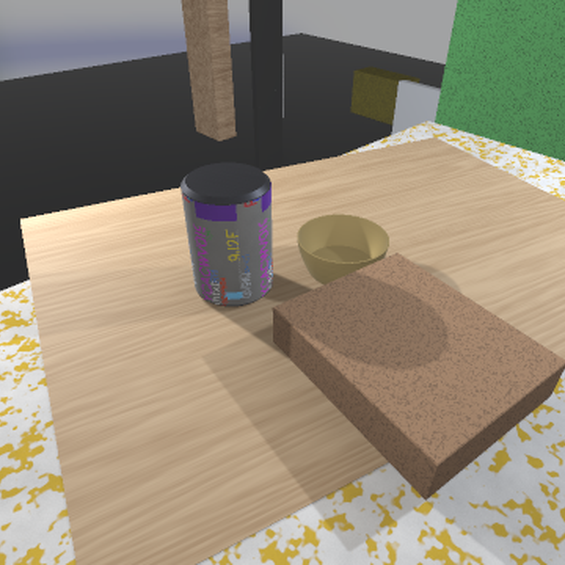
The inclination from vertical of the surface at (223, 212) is 1 deg.
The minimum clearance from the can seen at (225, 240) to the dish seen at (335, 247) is 1 inch.
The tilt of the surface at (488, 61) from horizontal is 90 deg.
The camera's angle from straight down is 53 deg.
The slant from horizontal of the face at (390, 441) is 90 deg.
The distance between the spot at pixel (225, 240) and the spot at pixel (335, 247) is 6 inches.
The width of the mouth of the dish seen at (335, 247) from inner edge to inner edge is 3 inches.
